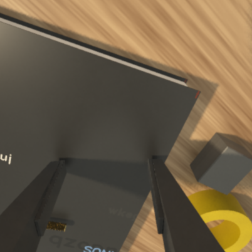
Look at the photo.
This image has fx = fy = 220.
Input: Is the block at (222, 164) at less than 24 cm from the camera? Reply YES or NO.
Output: YES
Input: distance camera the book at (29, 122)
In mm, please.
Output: Estimated at 107 mm.
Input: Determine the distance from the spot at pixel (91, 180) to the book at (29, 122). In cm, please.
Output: About 4.5 cm, straight-line.
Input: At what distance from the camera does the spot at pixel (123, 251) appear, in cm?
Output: I'd estimate 18.5 cm.
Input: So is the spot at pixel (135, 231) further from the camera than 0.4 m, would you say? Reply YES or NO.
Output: NO
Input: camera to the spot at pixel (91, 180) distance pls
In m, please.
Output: I'd say 0.123 m.
